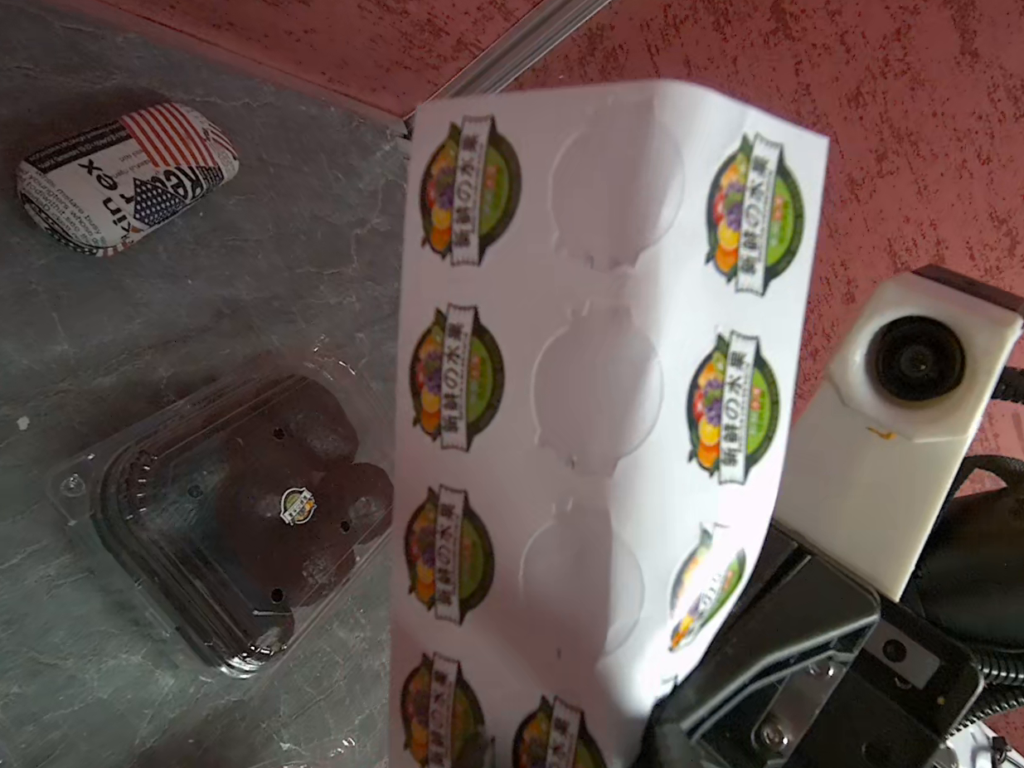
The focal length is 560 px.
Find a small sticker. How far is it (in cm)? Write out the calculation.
Position in the image: (732, 400)
Edge pixels: (733, 331), (733, 483)
Span in the image = 483 - 331 = 152 px
Actual span ≈ 2.2 cm
Depth = focal length × actual span / span in the image = 560 × 2.2 / 152 = 8.1 cm
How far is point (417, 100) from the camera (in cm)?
73.8
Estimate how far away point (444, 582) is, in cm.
9.9
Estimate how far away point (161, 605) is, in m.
0.296
